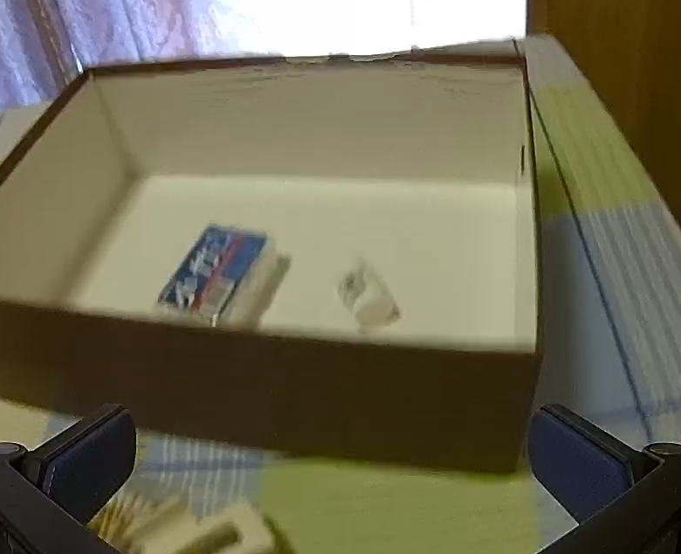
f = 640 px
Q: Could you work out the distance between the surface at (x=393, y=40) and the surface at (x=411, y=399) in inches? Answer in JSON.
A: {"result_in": 56}
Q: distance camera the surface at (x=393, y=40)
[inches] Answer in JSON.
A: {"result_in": 61}
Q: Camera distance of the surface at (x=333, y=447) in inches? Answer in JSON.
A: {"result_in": 13}
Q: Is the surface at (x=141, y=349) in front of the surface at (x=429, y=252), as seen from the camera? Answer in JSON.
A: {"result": true}
